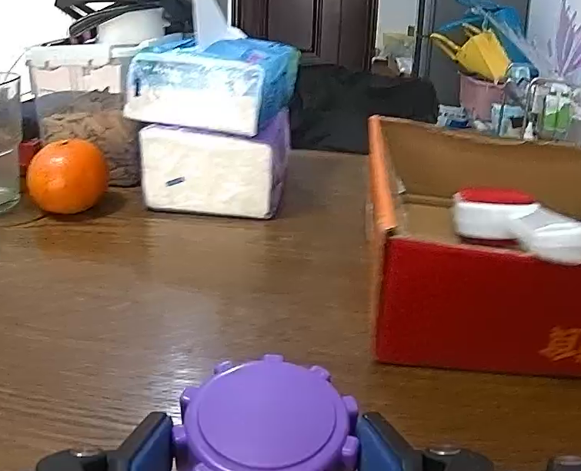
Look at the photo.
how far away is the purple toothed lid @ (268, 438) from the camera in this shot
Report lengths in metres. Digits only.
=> 0.139
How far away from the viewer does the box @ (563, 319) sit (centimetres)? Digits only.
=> 25.5
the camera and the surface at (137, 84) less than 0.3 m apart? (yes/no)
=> No.
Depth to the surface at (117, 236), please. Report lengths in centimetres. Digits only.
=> 39.7
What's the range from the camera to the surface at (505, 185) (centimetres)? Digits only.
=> 45.9
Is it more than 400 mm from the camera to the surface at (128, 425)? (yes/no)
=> No.
